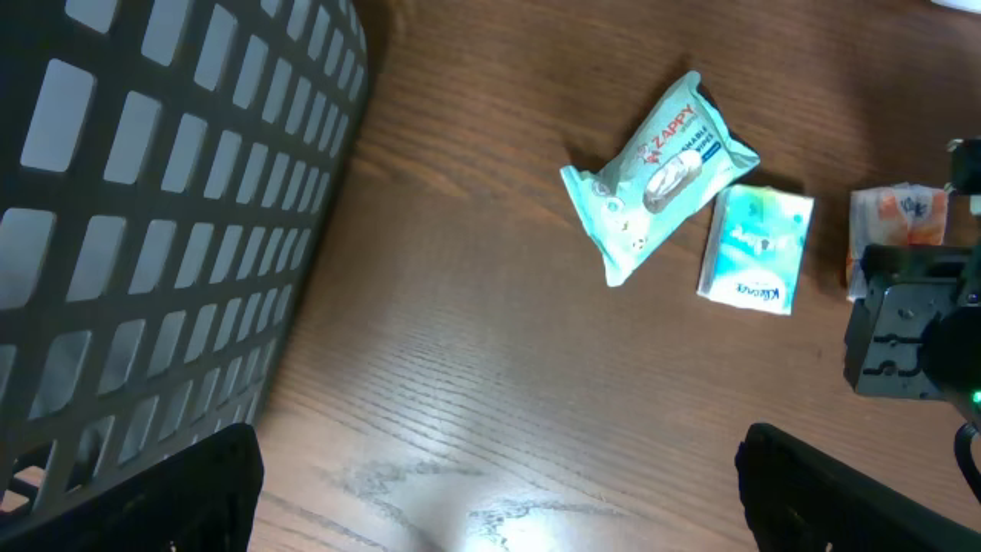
Sideways adjustment for the teal wipes pack at pixel (682, 160)?
(A) 11.2 centimetres left (B) 11.2 centimetres right
(B) 11.2 centimetres right
Would the gripper still be short of the teal wipes pack at pixel (682, 160) after advancing 40 centimetres in the direction it points?
(A) No (B) Yes
(A) No
teleop check: sideways distance from claw to the teal tissue pack at pixel (761, 216)?
(A) 16.3 centimetres right (B) 16.3 centimetres left
(A) 16.3 centimetres right
how far till the fingertips are even with the teal tissue pack at pixel (761, 216)
(A) 47.7 centimetres (B) 21.8 centimetres
(B) 21.8 centimetres
